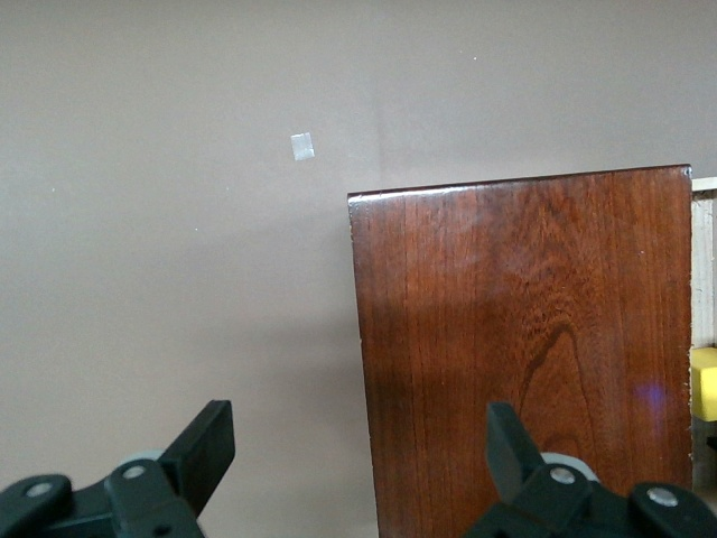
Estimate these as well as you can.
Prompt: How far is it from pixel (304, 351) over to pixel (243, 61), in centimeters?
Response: Around 35.9 cm

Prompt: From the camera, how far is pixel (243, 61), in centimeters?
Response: Around 51.2 cm

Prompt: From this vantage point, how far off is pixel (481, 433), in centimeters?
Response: Around 34.3 cm

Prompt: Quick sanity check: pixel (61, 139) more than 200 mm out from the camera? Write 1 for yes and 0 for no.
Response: 1

